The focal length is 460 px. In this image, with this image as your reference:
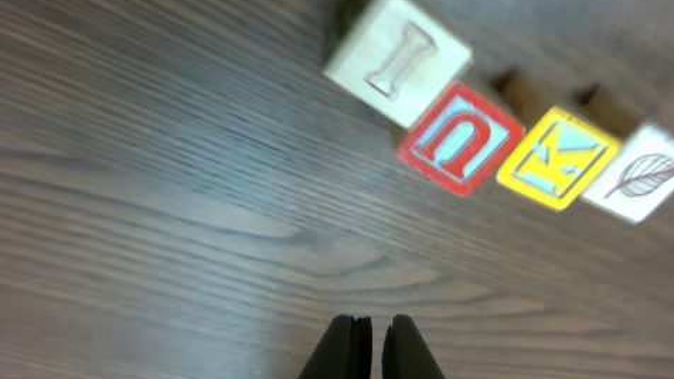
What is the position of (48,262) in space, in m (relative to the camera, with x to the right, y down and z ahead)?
(-0.121, 0.031, 0.201)

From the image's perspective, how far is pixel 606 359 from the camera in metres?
0.25

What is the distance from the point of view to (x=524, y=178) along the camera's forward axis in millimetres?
143

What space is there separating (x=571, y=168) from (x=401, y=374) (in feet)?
0.34

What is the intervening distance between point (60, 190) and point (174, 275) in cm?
5.7

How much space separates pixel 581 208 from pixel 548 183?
0.189 ft

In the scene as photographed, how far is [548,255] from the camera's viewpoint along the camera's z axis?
204mm

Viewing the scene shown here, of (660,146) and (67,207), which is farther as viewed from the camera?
(67,207)

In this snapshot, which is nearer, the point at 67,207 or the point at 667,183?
the point at 667,183

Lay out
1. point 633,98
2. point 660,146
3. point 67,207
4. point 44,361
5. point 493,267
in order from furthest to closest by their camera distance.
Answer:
point 44,361
point 493,267
point 67,207
point 633,98
point 660,146

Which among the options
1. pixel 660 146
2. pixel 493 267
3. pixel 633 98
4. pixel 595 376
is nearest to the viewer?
pixel 660 146

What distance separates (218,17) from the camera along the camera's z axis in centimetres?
14.3

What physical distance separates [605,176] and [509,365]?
0.489 ft

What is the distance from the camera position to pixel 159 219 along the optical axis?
188mm

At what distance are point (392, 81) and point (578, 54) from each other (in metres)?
0.07

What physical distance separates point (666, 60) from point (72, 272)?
0.812 ft

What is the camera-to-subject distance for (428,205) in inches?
7.33

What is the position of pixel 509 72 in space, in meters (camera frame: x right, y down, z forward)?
(0.059, -0.040, 0.154)

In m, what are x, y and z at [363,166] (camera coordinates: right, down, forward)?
(0.010, -0.009, 0.175)

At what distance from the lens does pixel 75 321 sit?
0.22m

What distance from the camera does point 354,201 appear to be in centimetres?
18.5

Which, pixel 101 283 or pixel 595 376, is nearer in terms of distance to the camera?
pixel 101 283

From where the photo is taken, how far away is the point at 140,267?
203mm
